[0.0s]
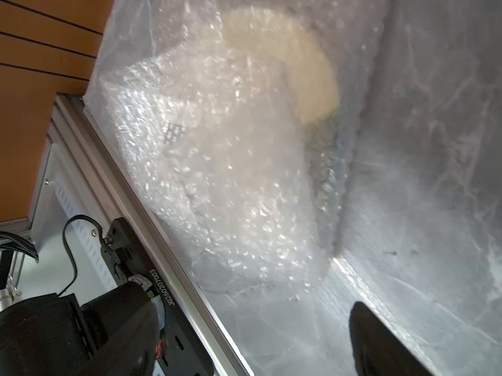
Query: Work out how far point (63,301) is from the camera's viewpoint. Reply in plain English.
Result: I'd estimate 8.9 in.
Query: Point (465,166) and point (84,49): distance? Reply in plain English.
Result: Around 17.9 in.
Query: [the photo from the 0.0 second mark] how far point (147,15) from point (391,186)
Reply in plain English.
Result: 10.6 in
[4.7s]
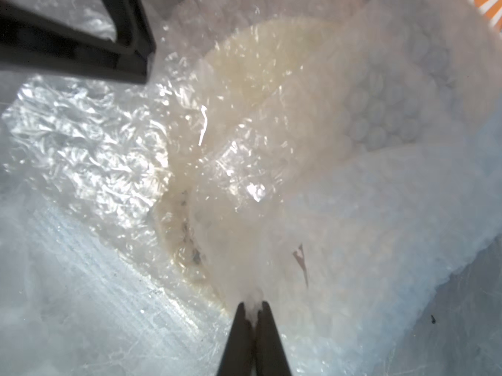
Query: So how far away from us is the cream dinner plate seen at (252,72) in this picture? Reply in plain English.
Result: 5.2 in.
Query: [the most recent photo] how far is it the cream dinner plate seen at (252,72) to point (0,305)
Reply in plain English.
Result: I'd say 6.8 in.
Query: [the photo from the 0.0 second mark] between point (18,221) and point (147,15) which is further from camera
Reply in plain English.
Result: The farther one is point (18,221).
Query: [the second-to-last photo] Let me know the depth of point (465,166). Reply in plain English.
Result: 5.2 in, roughly.
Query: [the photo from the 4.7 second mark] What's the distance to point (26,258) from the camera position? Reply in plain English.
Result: Looks like 5.2 in.
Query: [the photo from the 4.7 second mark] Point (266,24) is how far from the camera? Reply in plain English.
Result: The depth is 5.1 in.
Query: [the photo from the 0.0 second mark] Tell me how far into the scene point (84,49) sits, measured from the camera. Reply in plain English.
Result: 13.9 in.
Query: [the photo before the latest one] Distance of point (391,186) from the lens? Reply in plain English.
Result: Point (391,186) sits about 6.0 in away.
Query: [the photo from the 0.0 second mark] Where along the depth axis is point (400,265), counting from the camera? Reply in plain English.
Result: 6.2 in.
